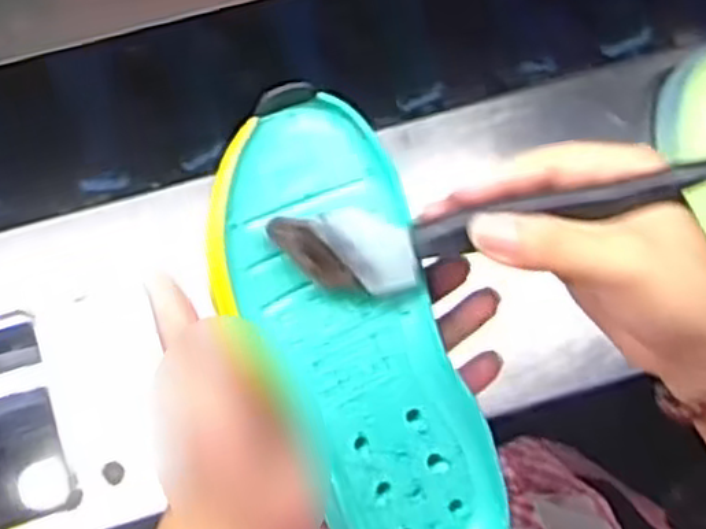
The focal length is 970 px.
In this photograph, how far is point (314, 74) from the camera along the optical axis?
878 mm

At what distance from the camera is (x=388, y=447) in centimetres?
39.1

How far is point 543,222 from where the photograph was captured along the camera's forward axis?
0.347 meters

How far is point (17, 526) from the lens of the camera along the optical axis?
72.5cm

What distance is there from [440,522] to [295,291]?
10.8 cm

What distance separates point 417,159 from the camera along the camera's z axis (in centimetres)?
77.7

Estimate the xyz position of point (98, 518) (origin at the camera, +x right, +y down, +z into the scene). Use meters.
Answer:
(-0.186, 0.181, 0.717)

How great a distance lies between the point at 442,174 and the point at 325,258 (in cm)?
42.9

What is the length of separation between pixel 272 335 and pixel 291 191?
56 millimetres

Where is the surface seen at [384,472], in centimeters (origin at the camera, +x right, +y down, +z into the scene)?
(1.1, 7.9, 38.9)

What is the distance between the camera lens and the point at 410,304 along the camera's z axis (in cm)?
38.7

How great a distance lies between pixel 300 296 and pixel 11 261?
0.459 m

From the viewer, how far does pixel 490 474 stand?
394 mm

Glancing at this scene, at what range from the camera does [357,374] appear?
38.8cm

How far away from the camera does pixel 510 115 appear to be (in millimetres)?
804

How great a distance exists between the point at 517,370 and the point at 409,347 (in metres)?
0.379

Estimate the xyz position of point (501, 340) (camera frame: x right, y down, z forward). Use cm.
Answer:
(11.0, 5.5, 75.1)
